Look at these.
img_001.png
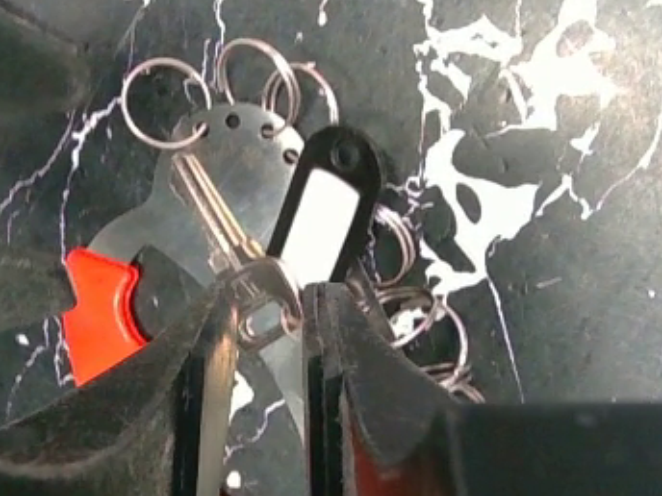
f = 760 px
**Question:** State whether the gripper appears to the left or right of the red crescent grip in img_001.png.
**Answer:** right

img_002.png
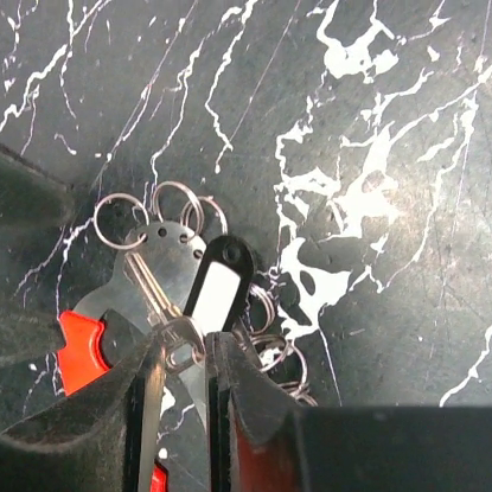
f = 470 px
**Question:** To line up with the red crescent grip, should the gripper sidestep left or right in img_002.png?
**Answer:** left

